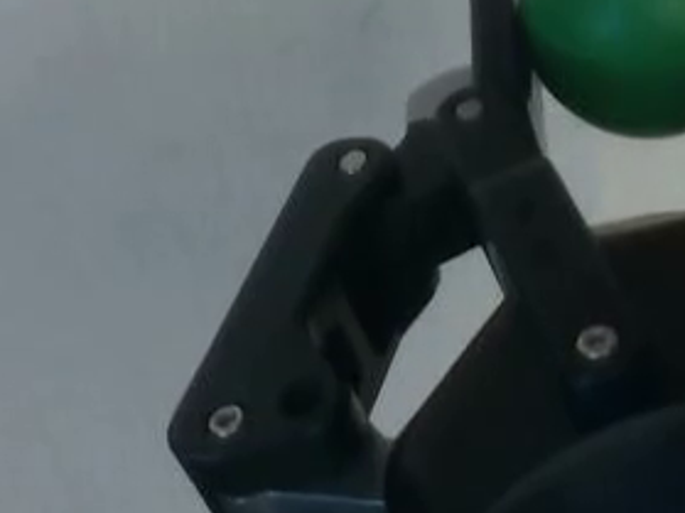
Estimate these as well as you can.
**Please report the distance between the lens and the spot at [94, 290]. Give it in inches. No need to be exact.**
22 inches

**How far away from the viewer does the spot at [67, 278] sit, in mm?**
547 millimetres

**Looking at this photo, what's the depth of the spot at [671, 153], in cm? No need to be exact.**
49 centimetres

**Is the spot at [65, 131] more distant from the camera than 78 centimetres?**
No

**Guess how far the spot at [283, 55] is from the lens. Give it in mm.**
471 millimetres

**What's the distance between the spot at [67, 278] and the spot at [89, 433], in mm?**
87 millimetres

